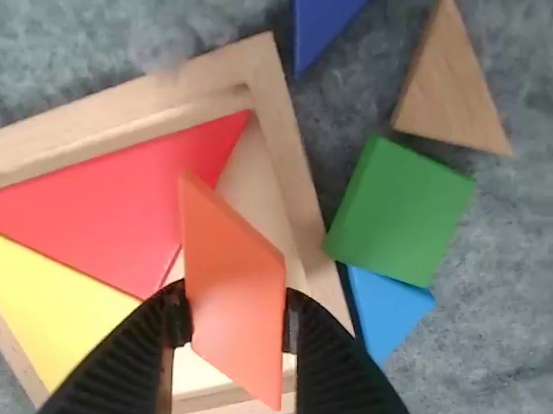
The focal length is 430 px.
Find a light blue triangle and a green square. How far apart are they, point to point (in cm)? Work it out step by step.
Light blue triangle: at (386, 308), depth ~ 14.4 cm
Green square: at (401, 209), depth ~ 12.8 cm
Offset in the image plane ~ 3.2 cm
Depth offset = 14.4 - 12.8 = 1.6 cm
Distance = sqrt(offset in the image plane**2 + depth offset**2) = sqrt(3.2**2 + 1.6**2) = 3.6 cm
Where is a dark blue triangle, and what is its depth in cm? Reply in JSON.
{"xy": [325, 25], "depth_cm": 11.0}
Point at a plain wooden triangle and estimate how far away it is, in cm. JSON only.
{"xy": [444, 96], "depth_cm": 11.7}
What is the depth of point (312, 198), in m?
0.13
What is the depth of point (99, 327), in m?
0.15
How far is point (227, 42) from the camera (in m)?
0.12
